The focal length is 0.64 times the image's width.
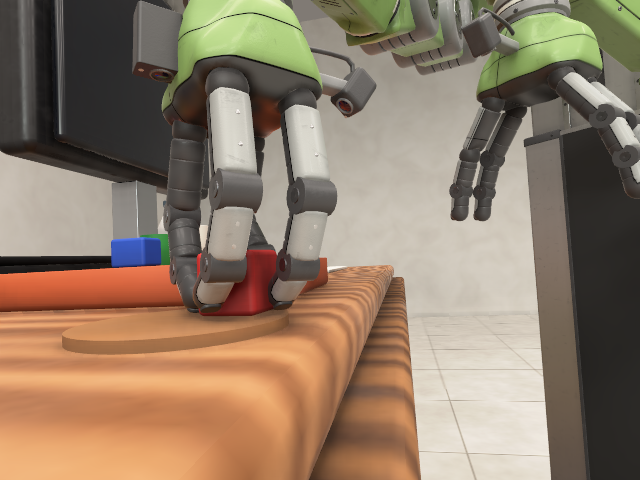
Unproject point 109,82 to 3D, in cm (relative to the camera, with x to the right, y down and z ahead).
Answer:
(-37.5, -28.1, 73.8)

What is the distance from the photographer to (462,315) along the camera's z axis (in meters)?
5.063

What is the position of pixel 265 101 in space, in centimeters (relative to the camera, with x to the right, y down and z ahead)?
(-2.6, -6.7, 20.0)

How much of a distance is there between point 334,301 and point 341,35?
5875 mm

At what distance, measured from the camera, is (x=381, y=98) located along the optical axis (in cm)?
534.7

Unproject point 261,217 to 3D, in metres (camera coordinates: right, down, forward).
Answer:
(-0.792, -0.305, 5.607)

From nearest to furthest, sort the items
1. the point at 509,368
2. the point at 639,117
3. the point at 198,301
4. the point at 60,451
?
1. the point at 60,451
2. the point at 198,301
3. the point at 639,117
4. the point at 509,368

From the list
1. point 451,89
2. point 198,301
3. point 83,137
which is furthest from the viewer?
point 451,89

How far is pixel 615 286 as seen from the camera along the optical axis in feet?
2.272

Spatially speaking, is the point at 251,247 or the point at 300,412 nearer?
the point at 300,412

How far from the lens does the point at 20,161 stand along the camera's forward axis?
115.11 inches

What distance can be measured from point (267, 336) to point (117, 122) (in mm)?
724

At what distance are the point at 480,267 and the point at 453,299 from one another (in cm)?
50.8

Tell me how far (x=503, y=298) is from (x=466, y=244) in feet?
2.536

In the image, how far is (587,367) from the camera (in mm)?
731

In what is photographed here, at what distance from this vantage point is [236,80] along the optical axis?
18.0cm

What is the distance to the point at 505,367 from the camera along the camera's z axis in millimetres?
2770

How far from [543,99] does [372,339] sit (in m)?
0.261

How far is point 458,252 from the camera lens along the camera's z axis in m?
5.097

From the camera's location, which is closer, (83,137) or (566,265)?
(83,137)

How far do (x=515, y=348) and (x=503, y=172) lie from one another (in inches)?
99.04

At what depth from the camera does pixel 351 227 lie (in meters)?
5.365

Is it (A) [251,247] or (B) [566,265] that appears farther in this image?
(B) [566,265]
